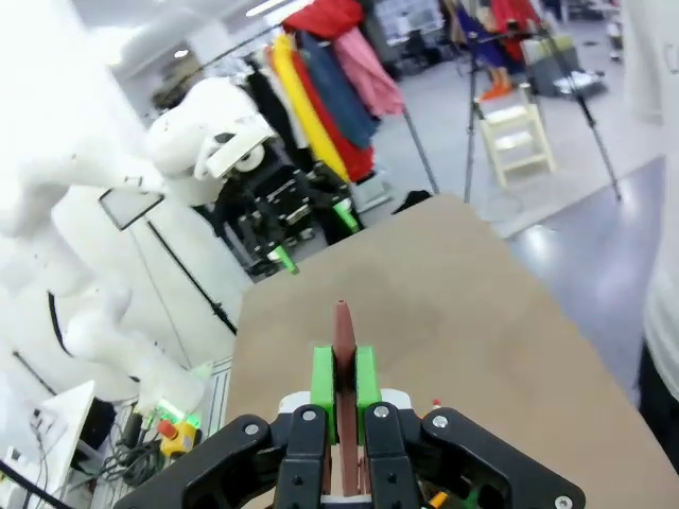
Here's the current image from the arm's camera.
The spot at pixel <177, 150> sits 0.5 m from the camera.
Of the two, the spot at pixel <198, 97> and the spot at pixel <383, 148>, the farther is the spot at pixel <383, 148>.
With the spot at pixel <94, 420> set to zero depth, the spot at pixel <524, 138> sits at 1.2 m.
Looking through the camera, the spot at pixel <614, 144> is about 2.3 m away.
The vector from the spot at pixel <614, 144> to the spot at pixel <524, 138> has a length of 0.7 m.
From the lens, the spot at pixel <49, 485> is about 0.7 m away.
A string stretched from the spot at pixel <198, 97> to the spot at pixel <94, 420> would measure 1.6 m.
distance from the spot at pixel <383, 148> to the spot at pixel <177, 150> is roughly 3.9 m
